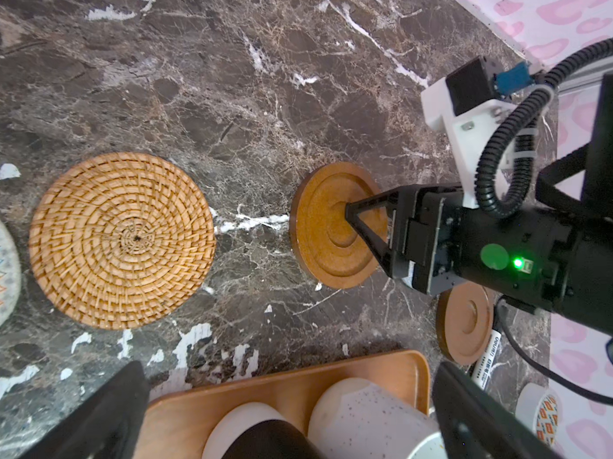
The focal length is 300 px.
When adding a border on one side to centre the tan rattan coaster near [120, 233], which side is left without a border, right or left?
right
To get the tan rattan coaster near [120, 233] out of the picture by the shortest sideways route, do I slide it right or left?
left
